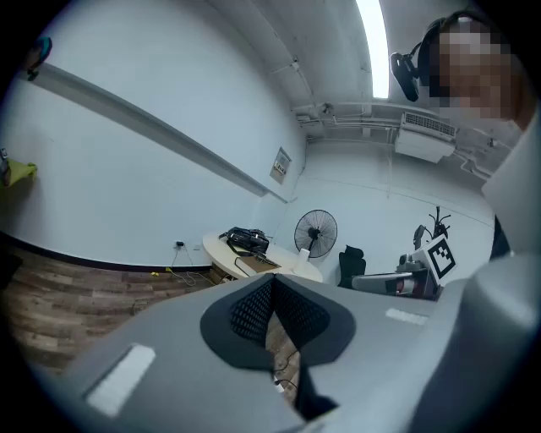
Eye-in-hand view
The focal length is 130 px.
The spot at pixel [196, 271] has a depth from the camera of 1.48m.
The spot at pixel [305, 123] and the spot at pixel [183, 200] differ in depth, and the closer of them is the spot at pixel [183, 200].
The picture puts the spot at pixel [183, 272] at a depth of 1.32m.
The spot at pixel [323, 179] sits 2.37m from the camera.
